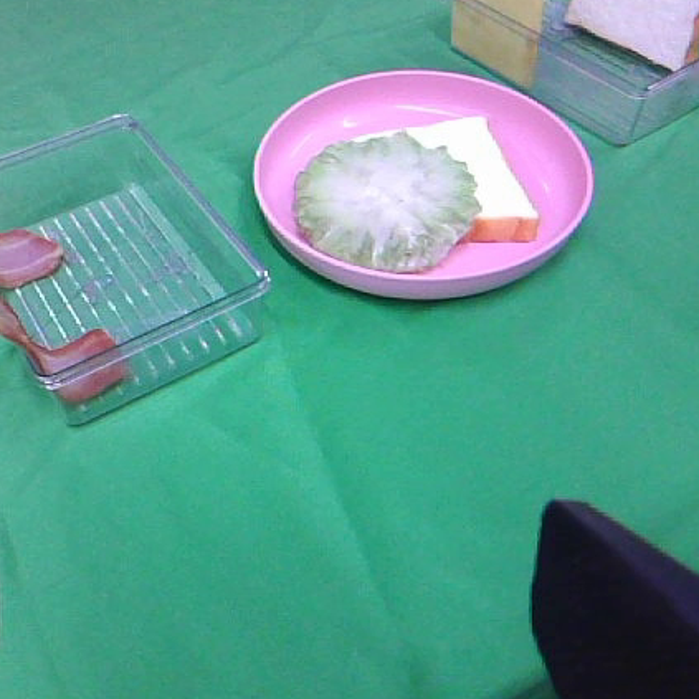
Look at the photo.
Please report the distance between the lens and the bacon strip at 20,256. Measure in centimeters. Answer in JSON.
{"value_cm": 51.8}
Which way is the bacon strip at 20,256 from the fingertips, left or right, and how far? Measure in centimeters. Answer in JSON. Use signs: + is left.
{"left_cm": 14.7}
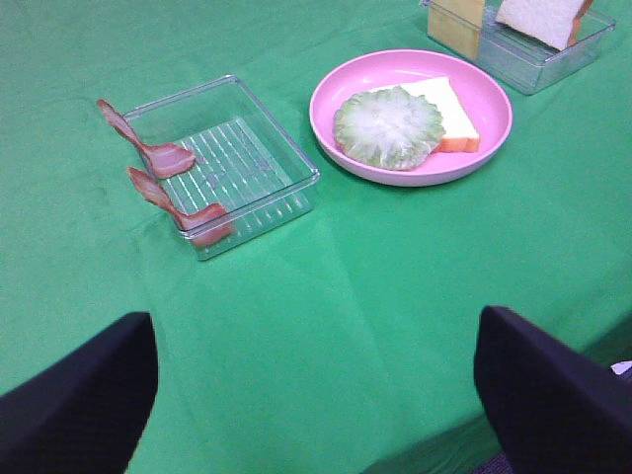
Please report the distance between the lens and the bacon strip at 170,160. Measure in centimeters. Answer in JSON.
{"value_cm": 51.7}
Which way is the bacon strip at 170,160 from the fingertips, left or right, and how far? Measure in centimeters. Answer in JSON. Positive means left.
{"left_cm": 14.7}
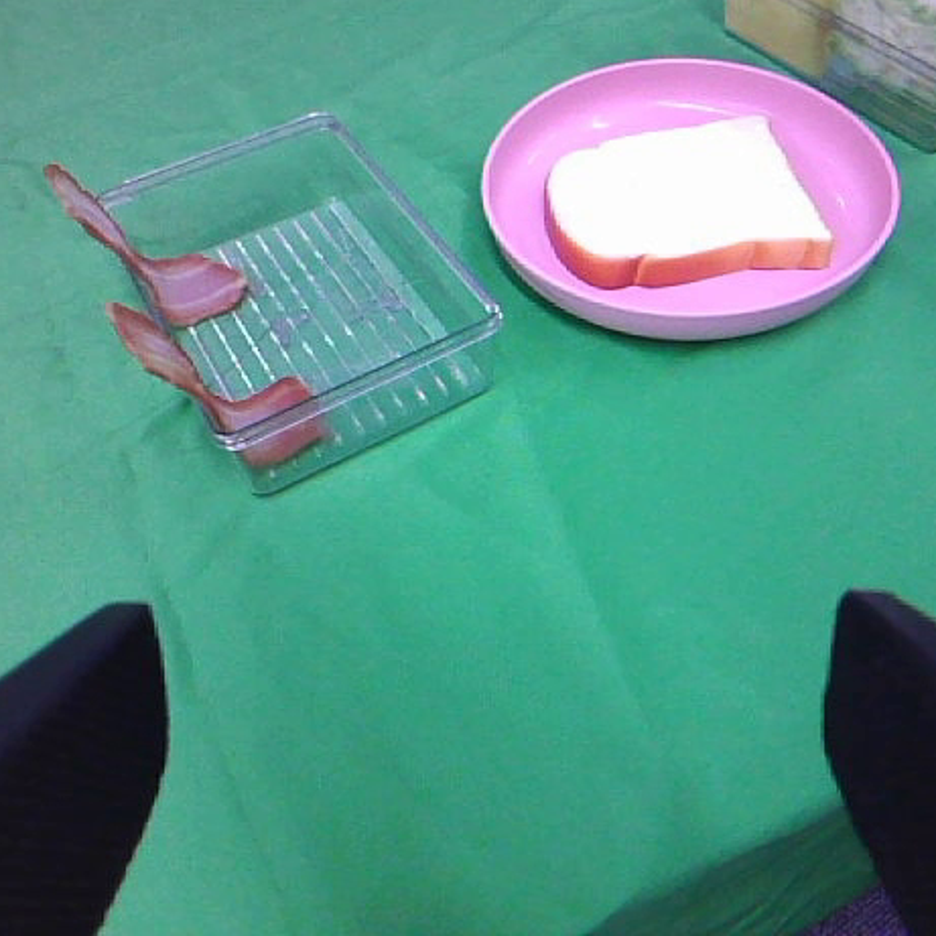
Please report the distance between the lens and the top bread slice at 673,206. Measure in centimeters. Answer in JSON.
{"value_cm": 50.5}
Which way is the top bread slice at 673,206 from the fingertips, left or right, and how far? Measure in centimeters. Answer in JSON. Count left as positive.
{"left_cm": -9.7}
